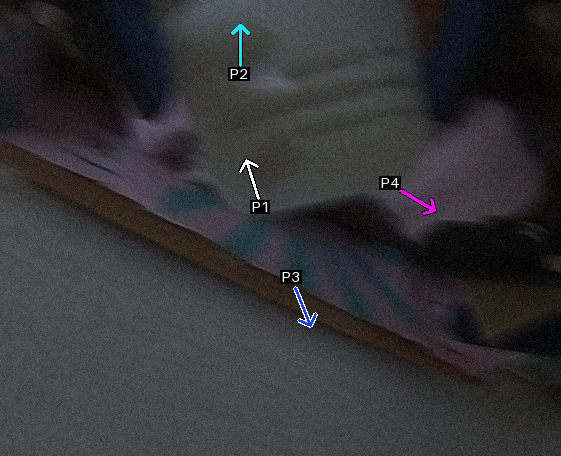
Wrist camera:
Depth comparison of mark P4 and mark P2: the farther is mark P4.
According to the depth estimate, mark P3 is 25.7 centimeters from the camera.
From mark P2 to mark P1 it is 3.3 centimeters.
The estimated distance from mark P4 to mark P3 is 9.0 centimeters.
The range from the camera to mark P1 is 12.0 centimeters.
